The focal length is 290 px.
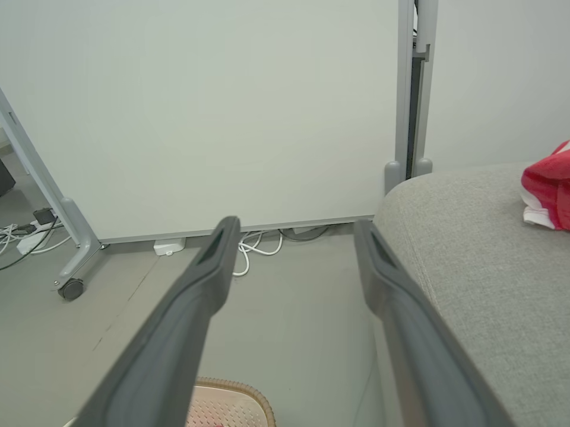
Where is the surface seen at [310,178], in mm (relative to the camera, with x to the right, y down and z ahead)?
(69, -94, 779)

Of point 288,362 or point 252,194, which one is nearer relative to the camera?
point 288,362

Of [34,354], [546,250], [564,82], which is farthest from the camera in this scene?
[34,354]

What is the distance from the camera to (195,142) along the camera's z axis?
2.469 ft

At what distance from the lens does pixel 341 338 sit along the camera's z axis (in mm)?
616

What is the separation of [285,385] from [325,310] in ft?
0.611

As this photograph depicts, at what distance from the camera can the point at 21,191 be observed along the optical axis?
5.960ft

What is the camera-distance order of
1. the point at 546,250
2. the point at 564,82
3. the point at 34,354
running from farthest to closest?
1. the point at 34,354
2. the point at 564,82
3. the point at 546,250

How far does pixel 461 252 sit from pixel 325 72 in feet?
1.635

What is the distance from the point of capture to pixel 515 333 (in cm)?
20.5

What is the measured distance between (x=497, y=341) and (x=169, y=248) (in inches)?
36.76

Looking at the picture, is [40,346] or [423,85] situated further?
[40,346]

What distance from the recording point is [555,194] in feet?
0.869

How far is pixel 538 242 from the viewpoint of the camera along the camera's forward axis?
260 mm

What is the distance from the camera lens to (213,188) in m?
0.825

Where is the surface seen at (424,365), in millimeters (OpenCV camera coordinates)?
(28, 31, 58)

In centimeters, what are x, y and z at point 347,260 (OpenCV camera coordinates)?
(17.5, 13.1, 80.7)

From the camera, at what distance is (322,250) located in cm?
86.1

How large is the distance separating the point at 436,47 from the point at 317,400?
2.401 feet

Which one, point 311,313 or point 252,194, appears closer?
point 311,313

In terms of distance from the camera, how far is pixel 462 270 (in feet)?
0.880

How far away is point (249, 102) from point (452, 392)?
2.313ft

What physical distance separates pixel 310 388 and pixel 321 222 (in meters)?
0.440
